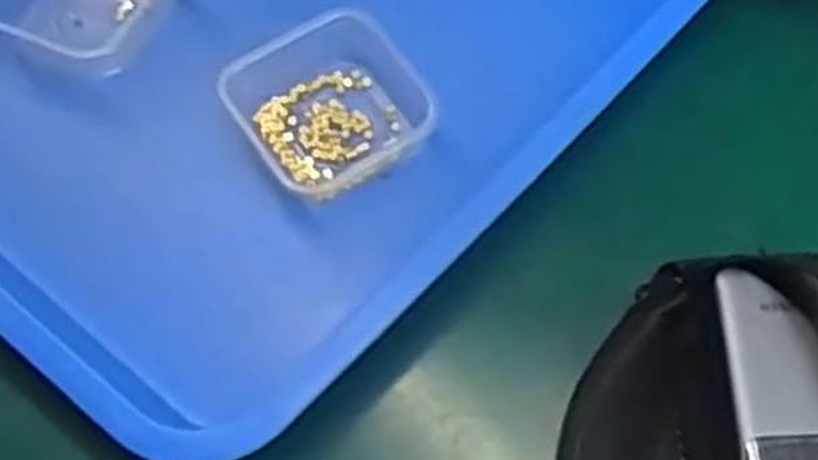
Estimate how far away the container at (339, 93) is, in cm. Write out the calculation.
Edges: (258, 154), (404, 57)
True size ≈ 8.2 cm
Size in pixels = √((404 − 258)² + (154 − 57)²) = 175 px
Focal length ≈ 1040 px
Depth = focal length × true size ÷ size in pixels = 1040 × 8.2 ÷ 175 = 48.7 cm
